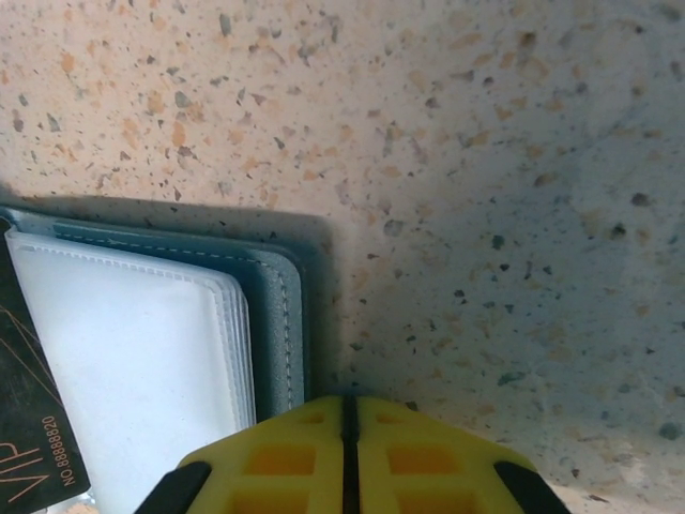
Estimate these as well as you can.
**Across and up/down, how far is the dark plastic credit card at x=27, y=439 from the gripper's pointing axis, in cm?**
9.0cm to the left, 2.4cm down

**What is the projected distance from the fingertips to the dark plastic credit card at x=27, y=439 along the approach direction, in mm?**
14mm

